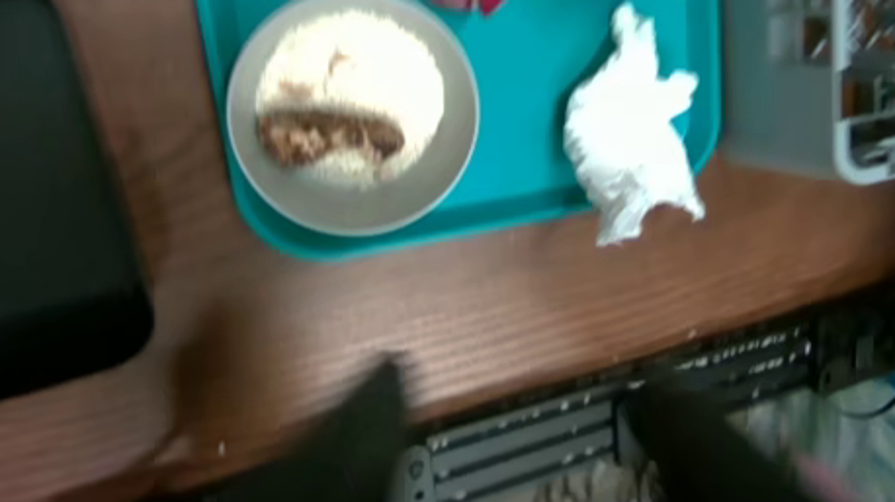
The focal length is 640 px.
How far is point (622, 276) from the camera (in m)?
0.44
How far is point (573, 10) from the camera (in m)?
0.39
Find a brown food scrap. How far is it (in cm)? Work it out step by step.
Pixel: (301, 133)
Opposite edges: (261, 139), (401, 131)
Span in pixels = √((401 - 261)² + (139 - 131)²) = 140 px
Physical span ≈ 7.0 cm
Distance = focal length × physical span / span in pixels = 640 × 7.0 / 140 = 32.0 cm
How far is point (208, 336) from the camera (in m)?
0.35
